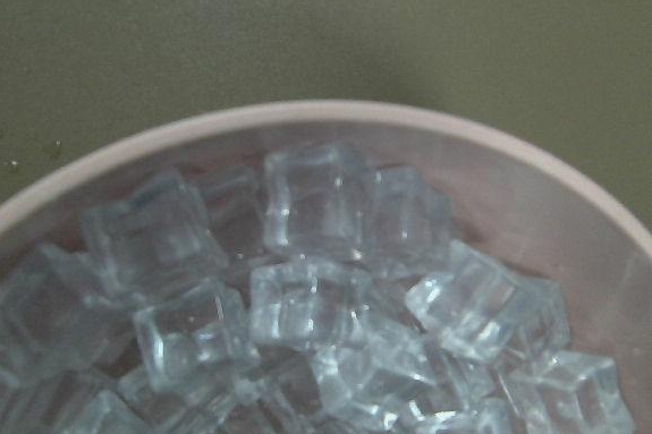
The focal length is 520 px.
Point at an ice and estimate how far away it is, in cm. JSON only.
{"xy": [565, 393], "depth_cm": 14.5}
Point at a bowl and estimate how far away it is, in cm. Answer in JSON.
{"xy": [524, 209], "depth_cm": 11.9}
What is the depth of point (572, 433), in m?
0.148
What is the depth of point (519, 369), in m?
0.147
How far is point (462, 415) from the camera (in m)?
0.149
